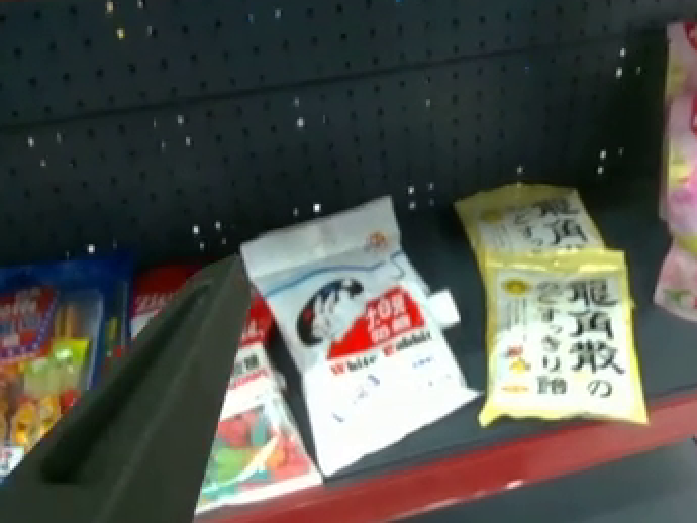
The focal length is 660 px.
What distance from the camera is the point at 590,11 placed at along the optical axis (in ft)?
1.949

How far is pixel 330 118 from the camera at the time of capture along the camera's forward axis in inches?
24.62

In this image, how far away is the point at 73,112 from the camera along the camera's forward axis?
0.590 meters

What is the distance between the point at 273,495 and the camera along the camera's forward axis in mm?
493

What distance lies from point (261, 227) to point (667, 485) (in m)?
0.632

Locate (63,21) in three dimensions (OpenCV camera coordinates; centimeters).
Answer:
(-20.6, -17.6, 54.6)

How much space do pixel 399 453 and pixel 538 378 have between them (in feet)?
0.411

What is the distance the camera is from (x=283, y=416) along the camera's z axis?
51.7cm

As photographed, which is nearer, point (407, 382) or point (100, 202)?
point (407, 382)

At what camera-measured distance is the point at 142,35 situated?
22.04 inches

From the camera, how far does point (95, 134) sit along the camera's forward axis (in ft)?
1.981

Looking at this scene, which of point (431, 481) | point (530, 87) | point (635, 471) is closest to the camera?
point (431, 481)

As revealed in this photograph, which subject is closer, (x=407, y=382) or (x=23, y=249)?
(x=407, y=382)

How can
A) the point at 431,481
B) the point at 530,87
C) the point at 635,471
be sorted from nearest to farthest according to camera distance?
the point at 431,481 < the point at 530,87 < the point at 635,471

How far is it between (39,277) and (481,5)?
462 mm

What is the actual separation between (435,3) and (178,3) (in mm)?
203

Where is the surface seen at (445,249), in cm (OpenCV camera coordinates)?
(9.9, -1.1, 66.1)

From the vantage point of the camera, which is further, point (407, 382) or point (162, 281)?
point (162, 281)

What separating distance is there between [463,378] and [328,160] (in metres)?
0.250

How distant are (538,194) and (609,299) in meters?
0.165

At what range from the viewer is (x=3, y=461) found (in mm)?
513

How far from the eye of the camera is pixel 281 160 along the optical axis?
2.116 feet

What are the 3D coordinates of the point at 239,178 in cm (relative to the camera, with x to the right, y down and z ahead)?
(-9.7, -7.5, 65.1)
